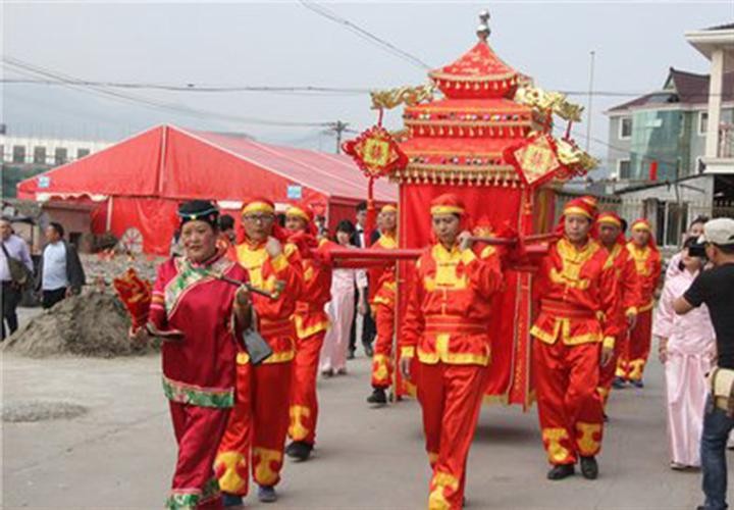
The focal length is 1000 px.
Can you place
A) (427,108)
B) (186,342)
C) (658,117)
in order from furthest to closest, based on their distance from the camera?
(658,117), (427,108), (186,342)

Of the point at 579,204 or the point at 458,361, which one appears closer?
the point at 458,361

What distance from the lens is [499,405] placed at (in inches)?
353

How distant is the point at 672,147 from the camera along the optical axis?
43.7 meters

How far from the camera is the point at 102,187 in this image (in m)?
24.4

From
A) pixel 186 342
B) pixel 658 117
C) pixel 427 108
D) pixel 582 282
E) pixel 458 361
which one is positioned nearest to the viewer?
pixel 186 342

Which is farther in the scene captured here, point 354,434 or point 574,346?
point 354,434

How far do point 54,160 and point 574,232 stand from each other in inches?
2858

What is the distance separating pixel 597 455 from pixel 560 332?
129 centimetres

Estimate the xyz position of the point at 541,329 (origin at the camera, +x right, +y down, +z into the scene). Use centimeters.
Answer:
(115, 49, 657)

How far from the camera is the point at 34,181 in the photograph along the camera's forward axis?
24312mm

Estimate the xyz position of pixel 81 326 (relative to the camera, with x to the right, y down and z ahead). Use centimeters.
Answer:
(-316, 79, 1105)

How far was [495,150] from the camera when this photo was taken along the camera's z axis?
24.1 ft

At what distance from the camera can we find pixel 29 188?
24359mm

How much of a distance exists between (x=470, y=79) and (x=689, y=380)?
2.79 meters

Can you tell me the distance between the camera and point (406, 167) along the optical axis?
7598 millimetres

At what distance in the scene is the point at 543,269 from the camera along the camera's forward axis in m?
6.64

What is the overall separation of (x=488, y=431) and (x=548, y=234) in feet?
5.82

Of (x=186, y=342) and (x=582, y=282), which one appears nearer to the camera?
(x=186, y=342)

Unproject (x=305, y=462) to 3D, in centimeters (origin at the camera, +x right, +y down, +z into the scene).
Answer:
(-42, 141, 680)

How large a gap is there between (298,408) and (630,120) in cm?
4251

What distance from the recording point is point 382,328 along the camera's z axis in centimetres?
915

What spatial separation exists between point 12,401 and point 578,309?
482 centimetres
